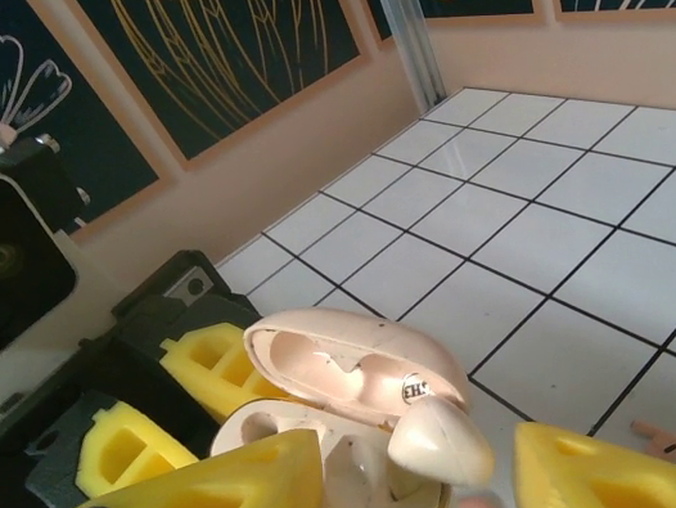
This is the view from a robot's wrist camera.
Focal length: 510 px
How far in front of the tool tip does the white tile @ <641, 284> sit along the gripper's axis, ignoring sideways offset? Give it in metres. No need to be exact. Digits only.
Answer: 0.29
For the fingers to point straight at the pale earbud @ <436, 443>, how much horizontal and vertical travel is needed? Give it in metres. No need to be exact. Digits only. Positive means right and down.
Answer: [+0.00, -0.01]
How far across, left or right, is the white tile @ <641, 284> from the jaws? Give it in metres. No need to be exact. Digits only. Count right as positive.
Answer: +0.19
